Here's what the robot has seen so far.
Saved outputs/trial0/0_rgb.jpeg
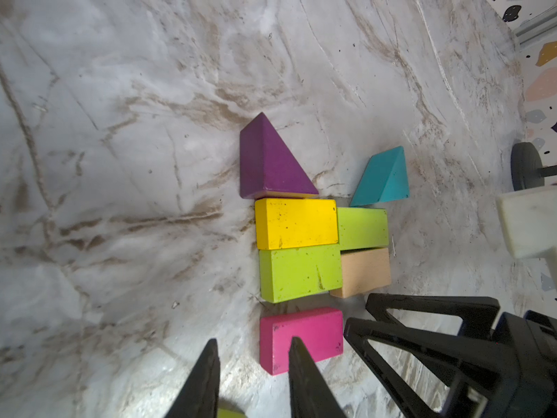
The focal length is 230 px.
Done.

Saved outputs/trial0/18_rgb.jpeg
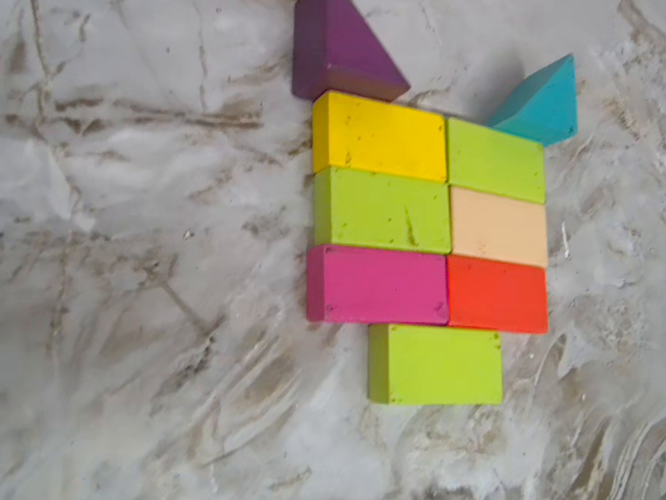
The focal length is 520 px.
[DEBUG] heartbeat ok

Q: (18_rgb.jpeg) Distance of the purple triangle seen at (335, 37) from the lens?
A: About 8.0 inches.
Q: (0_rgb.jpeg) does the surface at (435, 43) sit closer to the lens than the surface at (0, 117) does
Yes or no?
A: no
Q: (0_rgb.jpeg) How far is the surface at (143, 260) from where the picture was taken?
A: Roughly 4.5 inches.
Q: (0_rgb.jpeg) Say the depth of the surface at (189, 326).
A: Its depth is about 4.8 inches.
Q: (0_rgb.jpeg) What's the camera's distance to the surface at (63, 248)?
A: Maybe 3.7 inches.
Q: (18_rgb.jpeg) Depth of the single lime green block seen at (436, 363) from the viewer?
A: The single lime green block seen at (436, 363) sits about 8.8 inches away.
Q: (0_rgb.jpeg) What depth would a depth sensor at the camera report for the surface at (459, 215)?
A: I'd estimate 12.9 inches.
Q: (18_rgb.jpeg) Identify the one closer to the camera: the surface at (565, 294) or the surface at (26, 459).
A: I'd say the surface at (26, 459).
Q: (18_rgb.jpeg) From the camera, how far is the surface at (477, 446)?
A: I'd say 9.8 inches.
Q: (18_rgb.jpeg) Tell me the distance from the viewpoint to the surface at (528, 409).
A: The depth is 10.5 inches.
